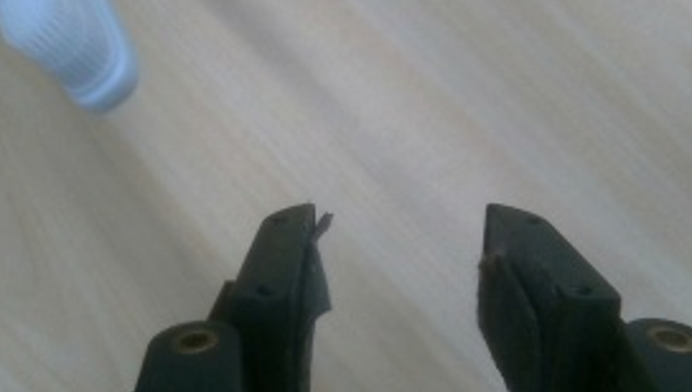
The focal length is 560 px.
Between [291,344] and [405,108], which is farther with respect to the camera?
[405,108]

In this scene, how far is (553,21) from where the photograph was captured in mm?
177

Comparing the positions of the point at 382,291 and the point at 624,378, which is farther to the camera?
the point at 382,291

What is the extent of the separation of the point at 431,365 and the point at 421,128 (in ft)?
0.227

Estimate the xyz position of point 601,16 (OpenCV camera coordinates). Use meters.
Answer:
(0.082, -0.057, 0.176)

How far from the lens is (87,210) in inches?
6.51

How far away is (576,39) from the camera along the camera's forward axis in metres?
0.174

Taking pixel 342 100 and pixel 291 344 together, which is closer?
pixel 291 344

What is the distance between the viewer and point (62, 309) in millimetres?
157

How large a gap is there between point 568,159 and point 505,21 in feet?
0.162

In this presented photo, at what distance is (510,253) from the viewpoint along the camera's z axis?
0.086 m

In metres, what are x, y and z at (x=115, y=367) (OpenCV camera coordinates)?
(-0.064, 0.048, 0.152)

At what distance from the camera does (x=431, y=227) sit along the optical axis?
0.522ft

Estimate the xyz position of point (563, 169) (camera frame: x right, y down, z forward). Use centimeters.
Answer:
(6.4, -0.8, 16.2)

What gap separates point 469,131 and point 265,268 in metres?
0.106

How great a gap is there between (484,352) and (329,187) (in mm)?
64

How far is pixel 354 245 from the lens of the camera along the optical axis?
0.520ft

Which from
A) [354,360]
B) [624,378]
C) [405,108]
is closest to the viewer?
[624,378]

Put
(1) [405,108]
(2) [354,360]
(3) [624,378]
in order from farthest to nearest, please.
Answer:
(1) [405,108]
(2) [354,360]
(3) [624,378]

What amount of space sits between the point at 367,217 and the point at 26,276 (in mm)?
101

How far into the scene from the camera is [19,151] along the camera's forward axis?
172 millimetres

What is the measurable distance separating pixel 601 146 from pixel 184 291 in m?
0.129

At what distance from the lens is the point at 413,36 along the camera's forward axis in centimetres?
17.7
